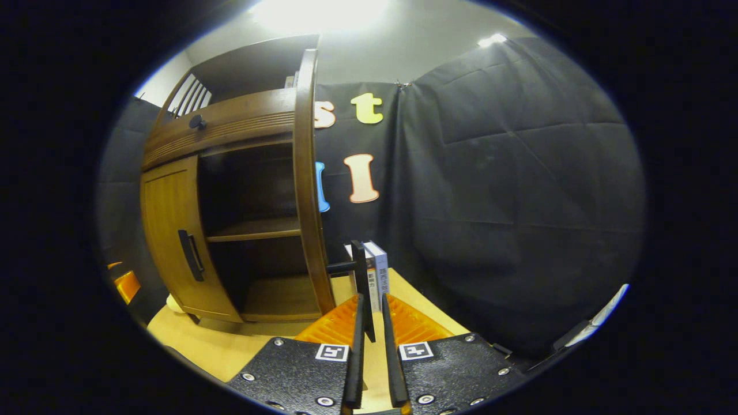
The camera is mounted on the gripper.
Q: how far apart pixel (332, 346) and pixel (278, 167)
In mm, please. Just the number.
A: 750
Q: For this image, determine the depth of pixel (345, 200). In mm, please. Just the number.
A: 1121
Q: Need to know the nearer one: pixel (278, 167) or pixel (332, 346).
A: pixel (332, 346)
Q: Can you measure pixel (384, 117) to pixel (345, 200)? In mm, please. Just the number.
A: 682
